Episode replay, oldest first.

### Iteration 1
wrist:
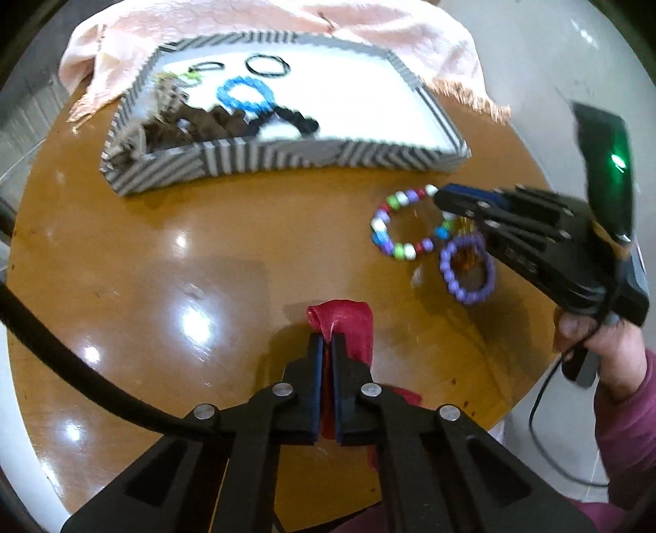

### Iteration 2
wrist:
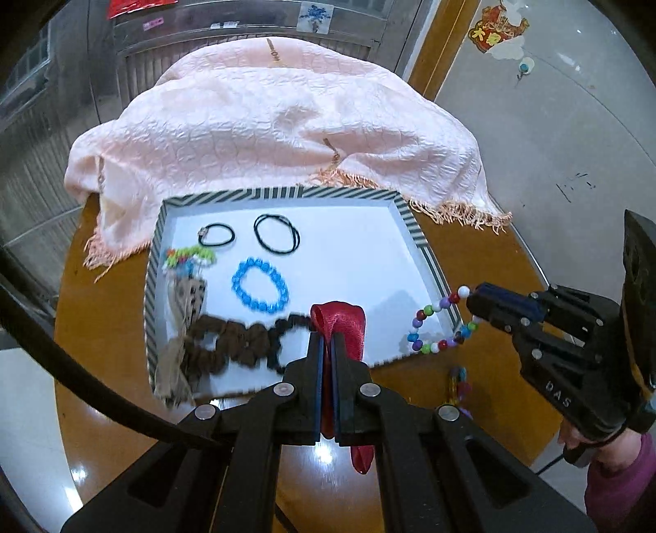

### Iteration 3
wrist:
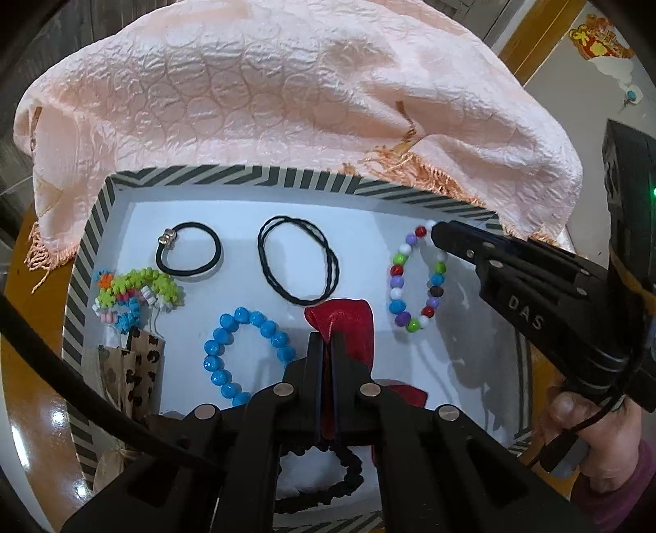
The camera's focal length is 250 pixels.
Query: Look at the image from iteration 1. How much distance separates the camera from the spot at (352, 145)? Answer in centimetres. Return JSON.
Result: {"result_cm": 17}
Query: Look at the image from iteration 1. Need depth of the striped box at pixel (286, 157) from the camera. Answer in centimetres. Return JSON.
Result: {"result_cm": 17}
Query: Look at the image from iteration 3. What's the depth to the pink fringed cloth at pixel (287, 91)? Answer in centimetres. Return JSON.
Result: {"result_cm": 15}
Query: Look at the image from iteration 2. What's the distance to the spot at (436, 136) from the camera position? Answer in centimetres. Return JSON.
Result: {"result_cm": 33}
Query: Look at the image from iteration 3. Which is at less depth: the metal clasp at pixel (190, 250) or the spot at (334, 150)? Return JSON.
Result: {"result": "metal clasp at pixel (190, 250)"}
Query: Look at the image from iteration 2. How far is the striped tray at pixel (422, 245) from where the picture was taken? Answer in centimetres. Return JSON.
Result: {"result_cm": 32}
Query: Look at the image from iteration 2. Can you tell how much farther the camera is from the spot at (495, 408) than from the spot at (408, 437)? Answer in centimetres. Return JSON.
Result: {"result_cm": 20}
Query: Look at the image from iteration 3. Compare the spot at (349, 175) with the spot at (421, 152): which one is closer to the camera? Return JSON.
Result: {"result": "spot at (349, 175)"}
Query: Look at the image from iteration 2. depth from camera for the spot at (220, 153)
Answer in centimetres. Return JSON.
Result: {"result_cm": 30}
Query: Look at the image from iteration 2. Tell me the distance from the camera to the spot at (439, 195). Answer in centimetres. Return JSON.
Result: {"result_cm": 40}
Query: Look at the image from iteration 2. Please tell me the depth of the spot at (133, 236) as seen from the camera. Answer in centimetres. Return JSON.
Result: {"result_cm": 25}
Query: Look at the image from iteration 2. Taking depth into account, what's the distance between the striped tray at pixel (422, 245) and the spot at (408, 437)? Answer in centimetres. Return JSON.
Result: {"result_cm": 30}
